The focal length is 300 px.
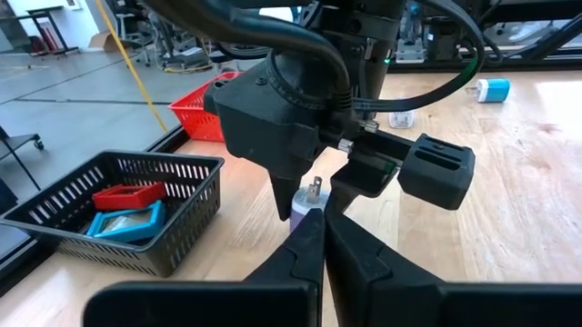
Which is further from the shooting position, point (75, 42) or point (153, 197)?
point (75, 42)

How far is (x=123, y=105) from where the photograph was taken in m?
3.04

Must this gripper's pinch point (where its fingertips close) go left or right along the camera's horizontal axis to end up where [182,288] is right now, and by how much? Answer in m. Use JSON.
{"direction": "left", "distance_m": 0.023}

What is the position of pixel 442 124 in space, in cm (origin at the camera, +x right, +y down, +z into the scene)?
(19.6, -5.5, 38.6)

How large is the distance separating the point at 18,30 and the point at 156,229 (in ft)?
21.20

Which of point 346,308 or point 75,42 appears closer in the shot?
point 346,308

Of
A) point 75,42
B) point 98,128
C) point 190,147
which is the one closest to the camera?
point 190,147

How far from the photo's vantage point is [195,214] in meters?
0.25

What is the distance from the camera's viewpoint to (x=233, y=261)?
0.24 m

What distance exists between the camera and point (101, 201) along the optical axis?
0.29 m

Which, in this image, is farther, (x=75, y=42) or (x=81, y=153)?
(x=75, y=42)

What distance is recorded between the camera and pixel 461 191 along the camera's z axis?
0.16 meters

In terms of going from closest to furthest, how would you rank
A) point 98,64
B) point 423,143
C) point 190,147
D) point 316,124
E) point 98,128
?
point 316,124 < point 423,143 < point 190,147 < point 98,128 < point 98,64

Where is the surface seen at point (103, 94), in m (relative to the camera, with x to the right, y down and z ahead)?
(-2.218, -0.836, 3.407)

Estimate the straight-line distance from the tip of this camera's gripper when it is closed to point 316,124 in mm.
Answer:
60

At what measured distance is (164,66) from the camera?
4.01 metres

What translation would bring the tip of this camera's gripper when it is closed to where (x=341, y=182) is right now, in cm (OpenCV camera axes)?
(2.0, -0.9, 7.6)

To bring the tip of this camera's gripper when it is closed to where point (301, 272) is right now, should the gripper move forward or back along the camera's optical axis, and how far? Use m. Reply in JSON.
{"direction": "back", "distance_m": 0.049}

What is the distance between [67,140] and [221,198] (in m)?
2.87

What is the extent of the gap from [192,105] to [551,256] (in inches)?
17.21

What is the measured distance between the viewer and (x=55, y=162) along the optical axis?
218.3 cm

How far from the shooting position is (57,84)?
401.1 centimetres

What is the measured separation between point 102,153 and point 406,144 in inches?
11.90

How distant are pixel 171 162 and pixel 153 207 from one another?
0.05 meters

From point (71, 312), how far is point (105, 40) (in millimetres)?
6131

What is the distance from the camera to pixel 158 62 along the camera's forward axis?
4055 mm

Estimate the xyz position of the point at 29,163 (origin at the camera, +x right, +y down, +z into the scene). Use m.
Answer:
(-2.006, -0.026, 2.217)
